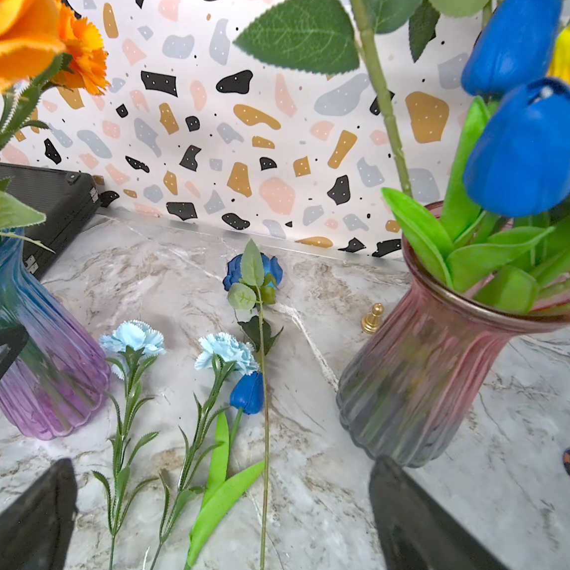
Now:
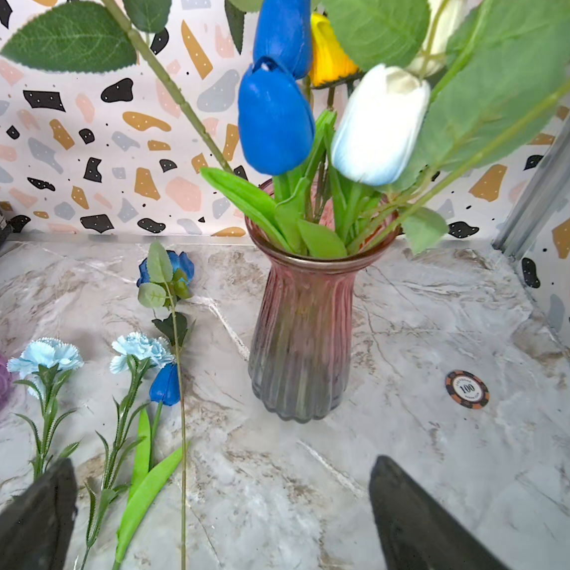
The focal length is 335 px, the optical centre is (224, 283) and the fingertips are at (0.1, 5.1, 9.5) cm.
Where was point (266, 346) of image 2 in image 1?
[373, 379]
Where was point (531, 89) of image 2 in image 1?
out of view
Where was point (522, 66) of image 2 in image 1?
out of view
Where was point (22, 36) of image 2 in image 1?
[259, 26]
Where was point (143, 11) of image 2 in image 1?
[374, 9]
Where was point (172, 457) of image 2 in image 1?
[251, 470]
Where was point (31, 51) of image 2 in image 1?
[264, 43]
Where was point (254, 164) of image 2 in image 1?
[483, 200]
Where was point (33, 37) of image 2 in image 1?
[268, 28]
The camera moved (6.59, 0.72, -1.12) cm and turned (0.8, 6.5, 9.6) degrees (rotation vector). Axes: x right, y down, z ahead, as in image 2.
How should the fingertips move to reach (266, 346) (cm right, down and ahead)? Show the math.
In image 1: (373, 379)
Lens distortion: small
Corrected for the turn = (373, 379) rotated by (-0.8, -6.5, -9.6) degrees = (344, 358)
Parallax in x = 344 - 266 = 78 px
Pixels from centre = 344 - 224 = 120 px
Depth = (focal length * move right - pixels from centre * move ahead) / parallax = (335 * 6.59 - 120 * (-1.12)) / 78 = (2207.65 - (-134.4)) / 78 = 2342.05 / 78 = 30.0 cm
Right of the camera ~ 3.7 cm
Down from the camera ~ 5.2 cm
From the fingertips = (right, down, depth) - fingertips = (3.7, 5.2, 30.0) - (0.1, 5.1, 9.5) = (3.6, 0.1, 20.5) cm
Between the fingers? no
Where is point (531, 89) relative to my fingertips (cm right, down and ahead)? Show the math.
In image 1: out of view, so can't triangulate
Depth ~ 12.7 cm
Right of the camera ~ 11.7 cm
Down from the camera ~ -6.9 cm
From the fingertips = (right, down, depth) - fingertips = (11.7, -6.9, 12.7) - (0.1, 5.1, 9.5) = (11.6, -12.0, 3.2) cm
Between the fingers? no
